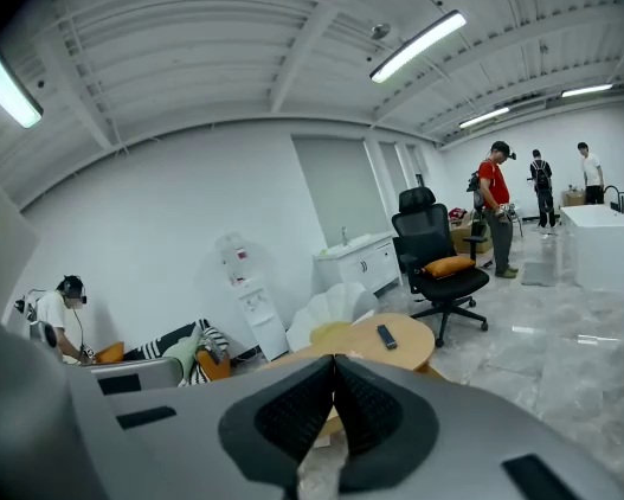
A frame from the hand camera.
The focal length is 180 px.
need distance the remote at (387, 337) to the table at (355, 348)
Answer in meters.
0.16 m
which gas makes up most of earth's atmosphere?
nitrogen
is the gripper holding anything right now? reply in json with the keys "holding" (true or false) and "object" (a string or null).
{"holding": false, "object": null}
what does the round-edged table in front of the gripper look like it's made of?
it looks like it's made of light-coloured wood or a wood-look board.
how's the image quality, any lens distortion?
it's a bit soft, with strong fisheye distortion that bends the walls and ceiling.
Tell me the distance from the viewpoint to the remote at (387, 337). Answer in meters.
0.73 m
